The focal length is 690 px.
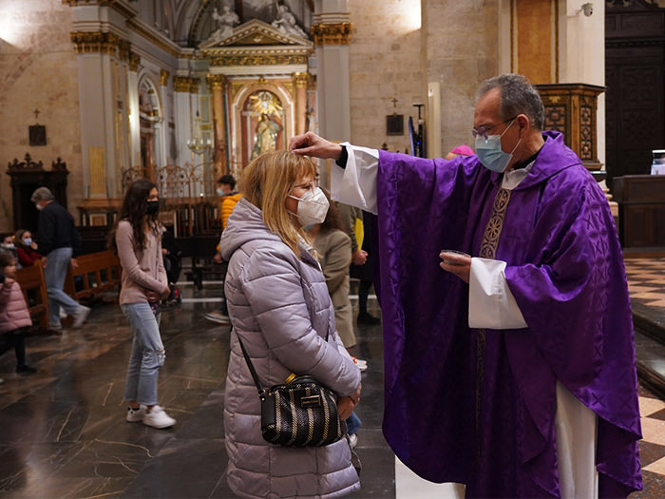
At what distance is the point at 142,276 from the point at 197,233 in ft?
32.4

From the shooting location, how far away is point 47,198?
8539mm

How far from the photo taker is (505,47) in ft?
29.2

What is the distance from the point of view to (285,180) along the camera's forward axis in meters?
2.31

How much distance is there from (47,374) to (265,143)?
63.3ft

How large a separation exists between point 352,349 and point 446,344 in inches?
164

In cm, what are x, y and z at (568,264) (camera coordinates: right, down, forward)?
(70, 5, 207)

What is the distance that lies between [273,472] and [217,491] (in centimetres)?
156

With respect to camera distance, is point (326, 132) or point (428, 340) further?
point (326, 132)

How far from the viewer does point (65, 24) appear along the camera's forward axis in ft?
57.4

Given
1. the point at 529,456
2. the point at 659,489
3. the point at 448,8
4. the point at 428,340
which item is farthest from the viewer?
the point at 448,8

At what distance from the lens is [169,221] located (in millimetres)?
13344

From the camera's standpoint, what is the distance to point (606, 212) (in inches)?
86.9

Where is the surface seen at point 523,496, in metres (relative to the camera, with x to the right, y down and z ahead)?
(0.62, 0.79, 2.23)

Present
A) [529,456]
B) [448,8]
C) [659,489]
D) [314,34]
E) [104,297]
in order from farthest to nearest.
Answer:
[314,34], [104,297], [448,8], [659,489], [529,456]

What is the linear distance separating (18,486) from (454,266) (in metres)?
2.97

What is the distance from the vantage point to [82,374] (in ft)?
20.5

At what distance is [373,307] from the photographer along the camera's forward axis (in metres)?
9.30

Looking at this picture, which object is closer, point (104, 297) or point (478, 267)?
point (478, 267)

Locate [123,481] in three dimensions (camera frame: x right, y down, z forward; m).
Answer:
(-1.17, 1.29, 3.88)

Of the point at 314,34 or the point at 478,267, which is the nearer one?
the point at 478,267

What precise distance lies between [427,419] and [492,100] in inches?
45.8

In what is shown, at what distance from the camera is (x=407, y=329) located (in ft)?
8.54
